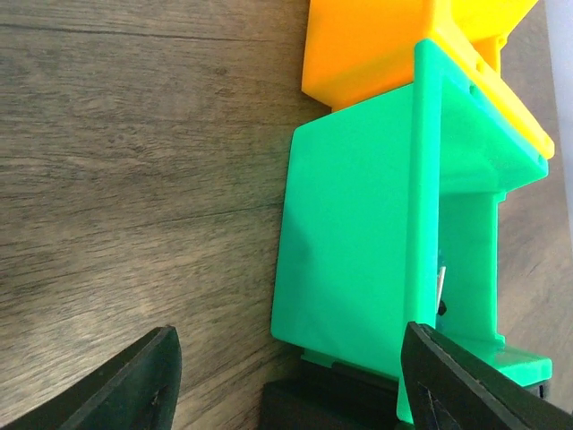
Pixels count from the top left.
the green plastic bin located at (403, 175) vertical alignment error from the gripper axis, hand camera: Up: 3.5 cm.
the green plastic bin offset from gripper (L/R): Right: 3.8 cm.
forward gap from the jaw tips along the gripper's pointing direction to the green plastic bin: 4.3 cm.
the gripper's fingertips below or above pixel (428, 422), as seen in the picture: Above.
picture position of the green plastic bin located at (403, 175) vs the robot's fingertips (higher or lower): Higher.
